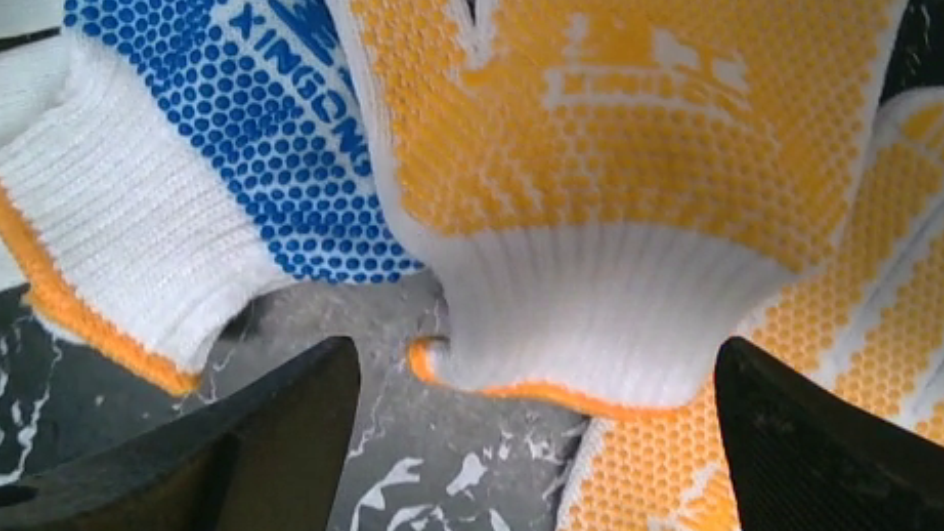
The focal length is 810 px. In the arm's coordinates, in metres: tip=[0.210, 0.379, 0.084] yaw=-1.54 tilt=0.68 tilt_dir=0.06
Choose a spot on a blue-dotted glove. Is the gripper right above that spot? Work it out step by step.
Blue-dotted glove: at (195, 171)
Going straight down, the gripper lands at: (541, 315)
Gap right in the picture: about -0.081 m
Gap up in the picture: about 0.030 m
Picture right, in the arm's axes = (cos(yaw), sin(yaw)) = (cos(-1.54), sin(-1.54)) = (0.031, -1.000)
Picture up, in the arm's axes = (-sin(yaw), cos(yaw)) = (1.000, 0.031)
Move = gap right * picture right + gap up * picture up = -0.081 * (0.031, -1.000) + 0.030 * (1.000, 0.031) = (0.027, 0.082) m
Goal = tip + move = (0.210, 0.379) + (0.027, 0.082) = (0.237, 0.461) m
Length of the move = sqrt(0.027^2 + 0.082^2) = 0.086 m
Lined up (within 0.02 m)? 0.086 >= 0.02, so no
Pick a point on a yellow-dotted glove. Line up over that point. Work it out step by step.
Yellow-dotted glove: at (615, 154)
Going straight down, the gripper lands at: (541, 315)
Gap right in the picture: about 0.016 m
Gap up in the picture: about 0.035 m
Picture right, in the arm's axes = (cos(yaw), sin(yaw)) = (cos(-1.54), sin(-1.54)) = (0.031, -1.000)
Picture up, in the arm's axes = (-sin(yaw), cos(yaw)) = (1.000, 0.031)
Move = gap right * picture right + gap up * picture up = 0.016 * (0.031, -1.000) + 0.035 * (1.000, 0.031) = (0.035, -0.015) m
Goal = tip + move = (0.210, 0.379) + (0.035, -0.015) = (0.245, 0.364) m
Length of the move = sqrt(0.035^2 + (-0.015)^2) = 0.038 m
Already lined up (within 0.02 m)? 0.038 >= 0.02, so no
